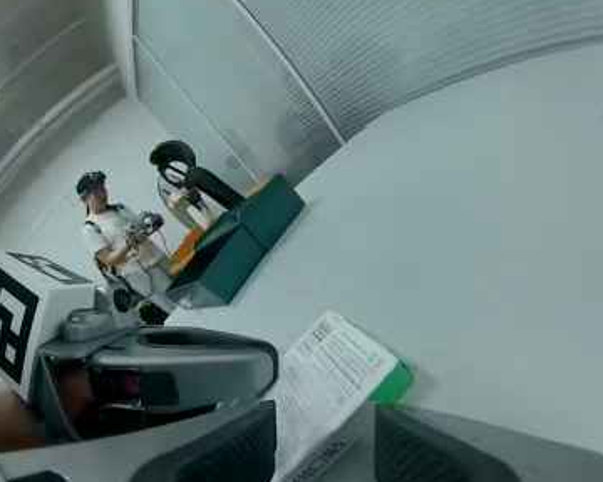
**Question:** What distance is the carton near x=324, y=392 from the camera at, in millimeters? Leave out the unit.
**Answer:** 117

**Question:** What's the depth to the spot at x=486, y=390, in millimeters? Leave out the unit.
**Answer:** 86

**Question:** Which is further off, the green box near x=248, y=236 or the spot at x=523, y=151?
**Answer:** green box near x=248, y=236

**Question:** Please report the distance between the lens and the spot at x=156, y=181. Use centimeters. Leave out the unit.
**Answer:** 315.2

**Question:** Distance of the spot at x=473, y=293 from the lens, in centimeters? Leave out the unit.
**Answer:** 13.3

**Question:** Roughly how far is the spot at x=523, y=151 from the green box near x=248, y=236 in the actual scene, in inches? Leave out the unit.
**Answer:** 15.7

